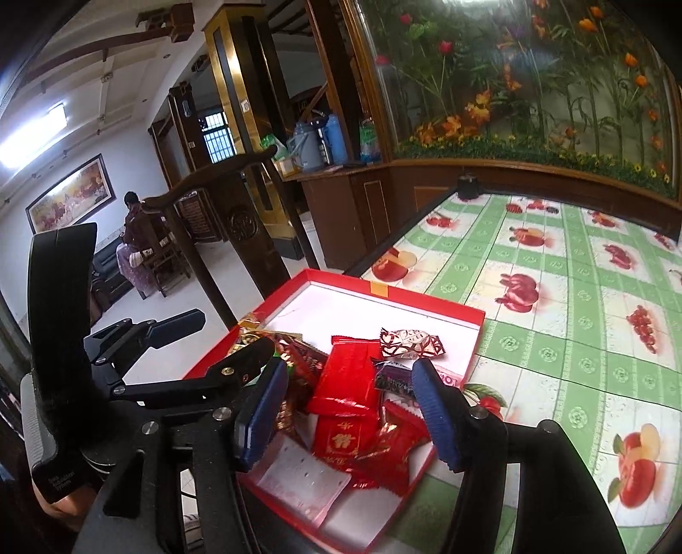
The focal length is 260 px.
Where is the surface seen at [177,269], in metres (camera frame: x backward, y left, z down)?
(-2.870, 2.204, -0.305)

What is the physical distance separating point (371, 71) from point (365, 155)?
557mm

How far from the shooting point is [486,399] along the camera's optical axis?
0.203 m

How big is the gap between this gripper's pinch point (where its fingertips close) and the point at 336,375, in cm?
10.1

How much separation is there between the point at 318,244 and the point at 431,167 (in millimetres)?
1129

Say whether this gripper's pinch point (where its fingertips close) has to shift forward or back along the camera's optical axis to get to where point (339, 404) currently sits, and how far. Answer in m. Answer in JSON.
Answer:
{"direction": "forward", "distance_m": 0.066}

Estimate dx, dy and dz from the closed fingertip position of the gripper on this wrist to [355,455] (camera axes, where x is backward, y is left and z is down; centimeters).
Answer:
(-3.7, -0.5, 8.3)

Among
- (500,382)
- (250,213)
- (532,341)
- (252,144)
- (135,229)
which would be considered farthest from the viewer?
(135,229)

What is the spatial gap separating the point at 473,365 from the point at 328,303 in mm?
200

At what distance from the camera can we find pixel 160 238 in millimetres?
2409

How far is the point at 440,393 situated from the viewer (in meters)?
0.088

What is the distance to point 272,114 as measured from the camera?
1.729 metres

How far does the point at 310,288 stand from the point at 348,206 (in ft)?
4.161

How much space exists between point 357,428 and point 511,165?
4.320ft

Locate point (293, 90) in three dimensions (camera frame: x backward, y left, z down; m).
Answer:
(-3.769, 1.034, -3.823)

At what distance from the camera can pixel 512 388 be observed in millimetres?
201

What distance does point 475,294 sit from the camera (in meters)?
0.320

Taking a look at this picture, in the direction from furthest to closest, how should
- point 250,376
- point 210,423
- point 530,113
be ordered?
point 530,113 > point 250,376 > point 210,423

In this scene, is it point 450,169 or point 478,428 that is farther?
point 450,169

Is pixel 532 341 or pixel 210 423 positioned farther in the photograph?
pixel 532 341

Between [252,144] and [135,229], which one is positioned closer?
[252,144]

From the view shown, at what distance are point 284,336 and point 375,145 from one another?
1470 mm

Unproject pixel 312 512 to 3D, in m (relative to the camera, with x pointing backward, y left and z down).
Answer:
(-0.140, 0.026, 0.159)

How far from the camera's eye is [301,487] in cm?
15.2

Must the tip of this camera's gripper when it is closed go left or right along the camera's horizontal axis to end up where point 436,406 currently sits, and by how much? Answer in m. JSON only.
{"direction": "right", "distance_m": 0.031}

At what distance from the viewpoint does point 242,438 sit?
0.213 feet

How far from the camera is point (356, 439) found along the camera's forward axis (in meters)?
0.182
